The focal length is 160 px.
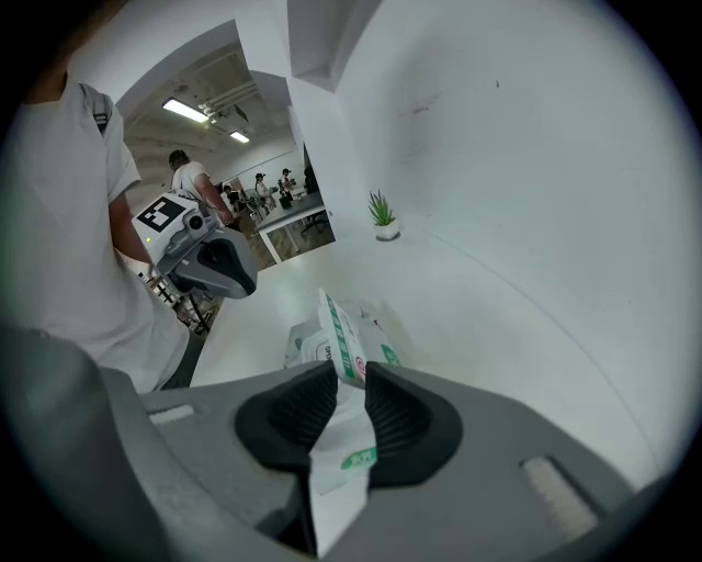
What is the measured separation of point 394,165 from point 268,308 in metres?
0.515

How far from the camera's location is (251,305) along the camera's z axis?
354 mm

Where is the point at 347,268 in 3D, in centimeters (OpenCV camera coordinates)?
(-1.3, -3.0, 37.2)

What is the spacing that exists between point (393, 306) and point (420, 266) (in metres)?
0.114

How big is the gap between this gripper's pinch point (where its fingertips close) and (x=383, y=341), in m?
0.080

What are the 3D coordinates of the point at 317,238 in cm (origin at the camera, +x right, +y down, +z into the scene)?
(-65.4, -78.8, 295.7)

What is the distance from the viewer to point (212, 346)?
0.277m

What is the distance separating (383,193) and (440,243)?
0.349m

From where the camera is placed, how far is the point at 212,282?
151 millimetres

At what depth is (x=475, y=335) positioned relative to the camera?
17.8 cm

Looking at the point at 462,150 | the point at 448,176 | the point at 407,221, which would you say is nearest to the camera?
the point at 462,150

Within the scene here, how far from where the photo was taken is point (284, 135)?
412.8 centimetres

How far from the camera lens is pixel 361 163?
0.662 meters

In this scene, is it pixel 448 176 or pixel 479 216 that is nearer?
pixel 479 216

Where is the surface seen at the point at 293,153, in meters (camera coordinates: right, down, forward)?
(-1.995, -4.295, 4.546)

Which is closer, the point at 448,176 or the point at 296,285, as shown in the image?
the point at 448,176

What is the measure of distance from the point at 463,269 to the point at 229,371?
452 mm

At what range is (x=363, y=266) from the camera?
362mm

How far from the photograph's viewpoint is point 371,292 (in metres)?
0.293

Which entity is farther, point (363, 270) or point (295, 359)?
point (363, 270)

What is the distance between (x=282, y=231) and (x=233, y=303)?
414.4 centimetres

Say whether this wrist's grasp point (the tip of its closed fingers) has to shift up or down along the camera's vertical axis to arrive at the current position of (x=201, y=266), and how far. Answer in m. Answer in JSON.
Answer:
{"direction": "up", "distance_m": 0.071}

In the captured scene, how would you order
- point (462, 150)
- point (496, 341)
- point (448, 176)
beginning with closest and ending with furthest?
point (496, 341)
point (462, 150)
point (448, 176)

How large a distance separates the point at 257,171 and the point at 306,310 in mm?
6456

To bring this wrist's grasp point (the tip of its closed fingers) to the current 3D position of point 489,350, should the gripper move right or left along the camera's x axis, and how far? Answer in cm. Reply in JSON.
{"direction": "right", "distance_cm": 17.1}

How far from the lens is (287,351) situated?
19.3 centimetres

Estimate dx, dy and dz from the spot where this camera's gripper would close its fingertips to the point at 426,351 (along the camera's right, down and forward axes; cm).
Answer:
(9.7, 3.4, 7.9)
